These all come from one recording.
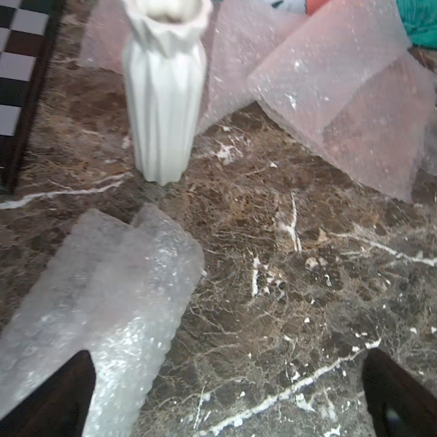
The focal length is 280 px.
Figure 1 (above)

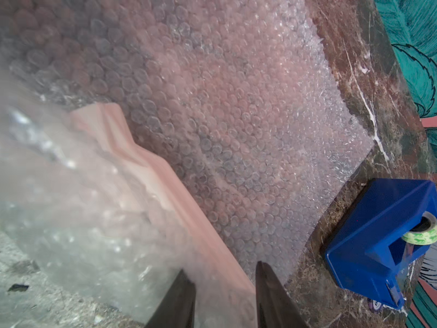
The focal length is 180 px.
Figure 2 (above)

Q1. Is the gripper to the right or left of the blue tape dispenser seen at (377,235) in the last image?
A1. Left.

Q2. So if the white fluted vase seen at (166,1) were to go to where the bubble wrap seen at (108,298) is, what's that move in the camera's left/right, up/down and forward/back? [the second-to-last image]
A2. Left: 4.3cm, down: 18.1cm, forward: 1.4cm.

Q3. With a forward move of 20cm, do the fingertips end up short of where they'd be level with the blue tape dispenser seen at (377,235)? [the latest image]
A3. No.

